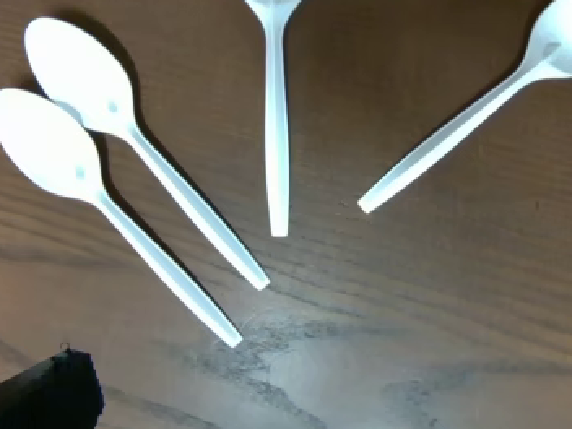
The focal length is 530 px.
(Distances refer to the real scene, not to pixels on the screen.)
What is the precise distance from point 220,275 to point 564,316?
6.86 inches

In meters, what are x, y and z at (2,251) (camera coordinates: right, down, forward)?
(-0.146, 0.019, 0.289)

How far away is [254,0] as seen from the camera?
250mm

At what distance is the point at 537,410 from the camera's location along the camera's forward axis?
25.9 cm

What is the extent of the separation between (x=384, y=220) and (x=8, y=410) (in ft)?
0.67

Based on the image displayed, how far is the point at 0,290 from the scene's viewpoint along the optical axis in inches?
11.49

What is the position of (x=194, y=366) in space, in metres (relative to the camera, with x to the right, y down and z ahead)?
(-0.047, 0.078, 0.282)

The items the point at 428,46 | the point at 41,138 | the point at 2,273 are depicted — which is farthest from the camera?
the point at 2,273

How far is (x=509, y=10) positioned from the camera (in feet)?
0.79

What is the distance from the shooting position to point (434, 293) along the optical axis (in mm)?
260

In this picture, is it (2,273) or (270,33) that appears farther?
(2,273)

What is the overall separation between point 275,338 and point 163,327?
0.06 m

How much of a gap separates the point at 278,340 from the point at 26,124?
0.16 m

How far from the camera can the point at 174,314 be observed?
0.28 metres

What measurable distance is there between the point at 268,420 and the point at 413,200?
0.14 meters

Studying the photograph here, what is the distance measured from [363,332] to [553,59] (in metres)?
0.16

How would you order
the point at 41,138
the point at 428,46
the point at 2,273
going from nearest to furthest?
the point at 428,46
the point at 41,138
the point at 2,273

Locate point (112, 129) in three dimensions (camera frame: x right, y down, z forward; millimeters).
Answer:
(-84, -42, 268)

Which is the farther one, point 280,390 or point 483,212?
point 280,390

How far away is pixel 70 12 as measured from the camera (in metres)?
0.27

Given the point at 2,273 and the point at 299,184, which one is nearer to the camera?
the point at 299,184

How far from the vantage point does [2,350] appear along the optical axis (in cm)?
29.5

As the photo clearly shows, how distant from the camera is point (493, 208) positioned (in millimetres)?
252
